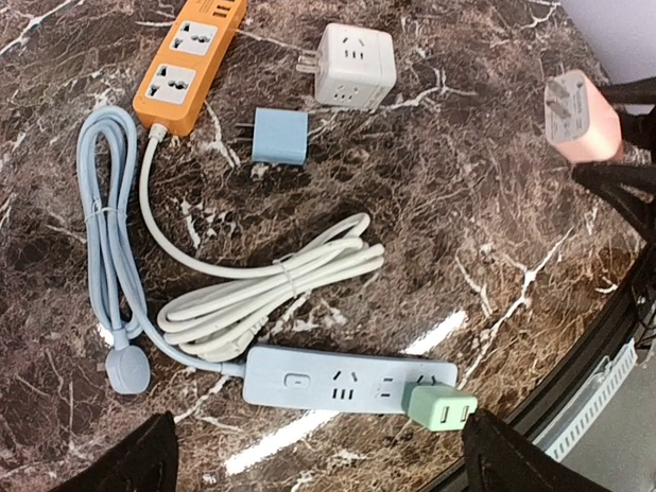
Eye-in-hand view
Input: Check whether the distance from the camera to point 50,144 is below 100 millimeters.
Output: no
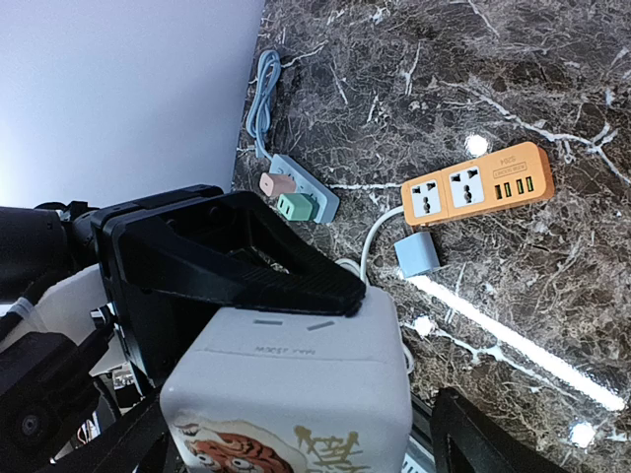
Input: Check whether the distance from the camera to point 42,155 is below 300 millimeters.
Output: no
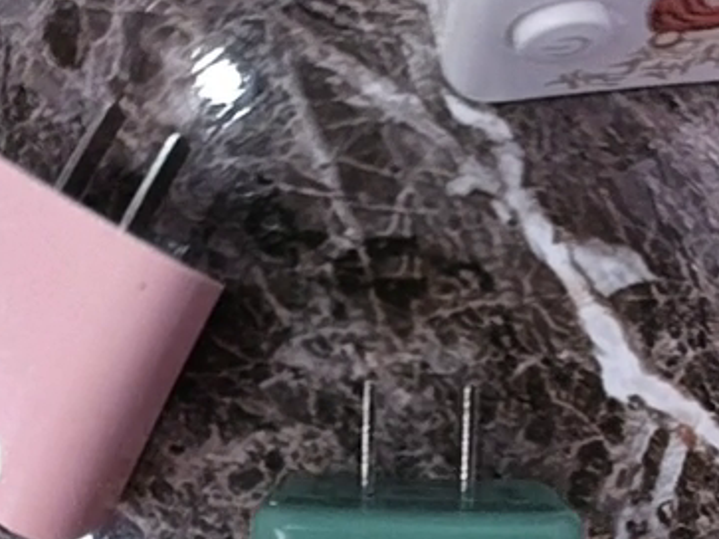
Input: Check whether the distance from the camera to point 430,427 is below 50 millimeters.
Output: no
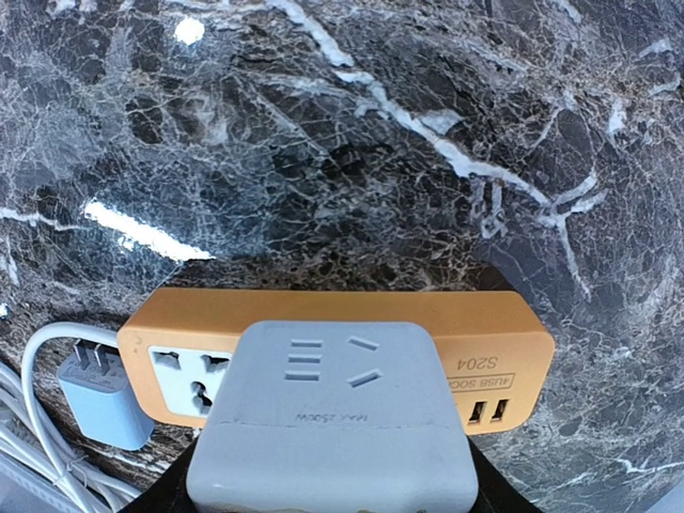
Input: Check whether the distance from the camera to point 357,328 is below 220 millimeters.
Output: yes
